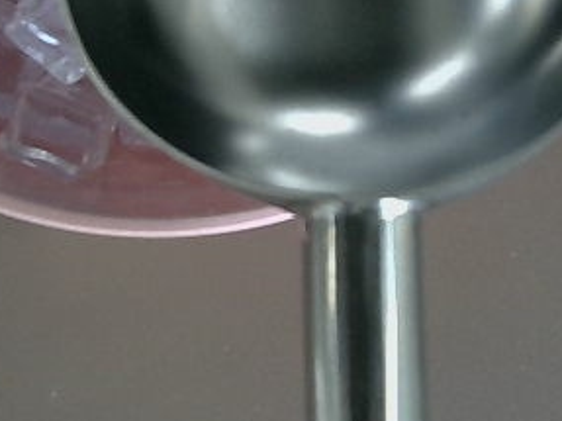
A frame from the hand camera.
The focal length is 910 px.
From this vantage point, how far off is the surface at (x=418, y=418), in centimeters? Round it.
11
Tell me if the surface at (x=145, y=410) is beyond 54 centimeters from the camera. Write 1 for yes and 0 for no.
0
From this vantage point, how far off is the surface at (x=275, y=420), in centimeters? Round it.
27
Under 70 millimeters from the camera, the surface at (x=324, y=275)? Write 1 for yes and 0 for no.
0
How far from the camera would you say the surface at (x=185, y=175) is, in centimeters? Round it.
21
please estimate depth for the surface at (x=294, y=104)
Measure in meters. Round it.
0.13
